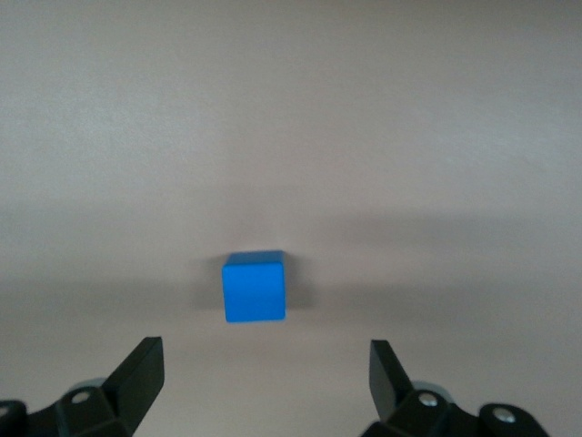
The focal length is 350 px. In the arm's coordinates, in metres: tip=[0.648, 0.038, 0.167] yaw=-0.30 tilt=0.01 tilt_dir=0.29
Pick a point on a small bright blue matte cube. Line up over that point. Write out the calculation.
Small bright blue matte cube: pixel (253, 275)
Going straight down, the gripper lands at: (277, 277)
Gap right in the image: about -0.020 m
Gap up in the image: about 0.002 m
Image right, in the arm's axes = (cos(yaw), sin(yaw)) = (cos(-0.30), sin(-0.30)) = (0.955, -0.296)
Image up, in the arm's axes = (-sin(yaw), cos(yaw)) = (0.296, 0.955)
Move = gap right * image right + gap up * image up = -0.020 * (0.955, -0.296) + 0.002 * (0.296, 0.955) = (-0.019, 0.008) m
New position = tip + move = (0.648, 0.038) + (-0.019, 0.008) = (0.629, 0.046) m
Length of the move = sqrt((-0.019)^2 + 0.008^2) = 0.021 m
Lined up already (within 0.02 m)? 0.021 >= 0.02, so no
